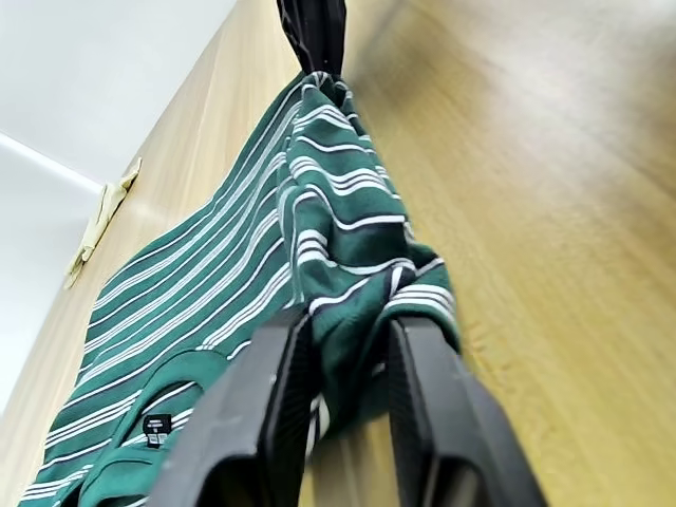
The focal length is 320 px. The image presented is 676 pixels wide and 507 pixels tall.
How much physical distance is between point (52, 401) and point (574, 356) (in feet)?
1.810

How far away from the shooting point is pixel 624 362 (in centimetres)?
6.8

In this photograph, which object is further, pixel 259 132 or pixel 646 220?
pixel 259 132

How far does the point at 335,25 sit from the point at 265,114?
106 mm

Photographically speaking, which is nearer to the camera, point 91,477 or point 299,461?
point 299,461

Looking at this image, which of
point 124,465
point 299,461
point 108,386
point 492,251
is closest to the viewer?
point 299,461

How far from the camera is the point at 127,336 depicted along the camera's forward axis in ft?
0.816

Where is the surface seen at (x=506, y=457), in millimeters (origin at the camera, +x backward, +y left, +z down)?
(-47, -24, 27)

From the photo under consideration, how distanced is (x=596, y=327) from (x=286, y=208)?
10.4 centimetres

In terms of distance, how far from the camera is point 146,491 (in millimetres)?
132

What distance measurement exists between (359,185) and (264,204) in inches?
3.65

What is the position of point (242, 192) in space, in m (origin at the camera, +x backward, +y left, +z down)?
(-0.262, 0.082, -0.066)

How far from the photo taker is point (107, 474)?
0.465ft

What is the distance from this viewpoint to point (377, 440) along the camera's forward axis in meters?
0.095

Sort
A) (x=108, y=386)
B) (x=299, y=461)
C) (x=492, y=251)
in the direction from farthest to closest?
(x=108, y=386), (x=492, y=251), (x=299, y=461)

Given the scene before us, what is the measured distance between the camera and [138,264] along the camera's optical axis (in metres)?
0.298

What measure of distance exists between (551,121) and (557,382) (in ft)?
0.265

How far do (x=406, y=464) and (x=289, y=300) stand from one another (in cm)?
7.7

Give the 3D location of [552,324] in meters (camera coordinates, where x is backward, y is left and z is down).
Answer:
(-0.080, -0.052, 0.013)

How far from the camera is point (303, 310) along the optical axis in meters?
0.087

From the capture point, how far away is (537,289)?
0.279 feet

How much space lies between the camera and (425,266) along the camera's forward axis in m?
0.096
